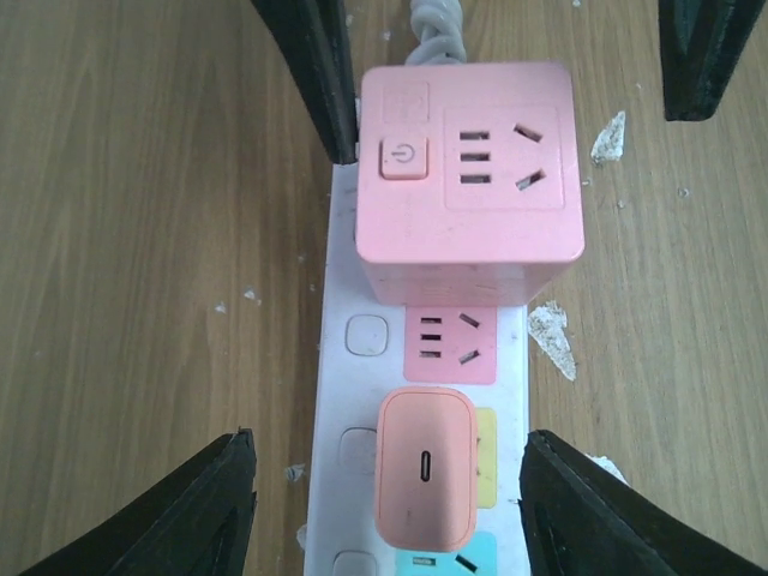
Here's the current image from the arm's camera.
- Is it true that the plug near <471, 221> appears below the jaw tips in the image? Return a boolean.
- False.
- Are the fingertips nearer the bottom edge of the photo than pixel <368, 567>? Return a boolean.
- False.
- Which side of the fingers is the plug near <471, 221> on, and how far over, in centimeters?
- Looks like 2.2 cm right.
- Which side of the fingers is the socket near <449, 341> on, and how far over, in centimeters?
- Looks like 2.4 cm right.
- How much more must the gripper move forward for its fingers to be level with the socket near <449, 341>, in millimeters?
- 78 mm.
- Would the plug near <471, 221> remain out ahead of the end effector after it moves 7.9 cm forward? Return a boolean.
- False
